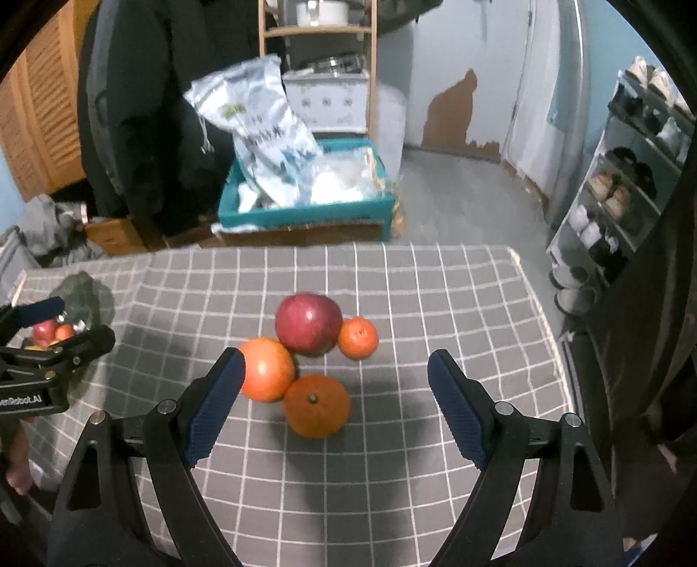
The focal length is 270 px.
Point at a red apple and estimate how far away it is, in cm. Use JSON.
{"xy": [308, 324], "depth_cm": 25.2}
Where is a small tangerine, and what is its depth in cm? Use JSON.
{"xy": [357, 337], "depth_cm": 27.2}
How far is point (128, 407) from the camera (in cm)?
22.5
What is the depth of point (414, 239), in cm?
95.6
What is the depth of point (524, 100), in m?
1.033
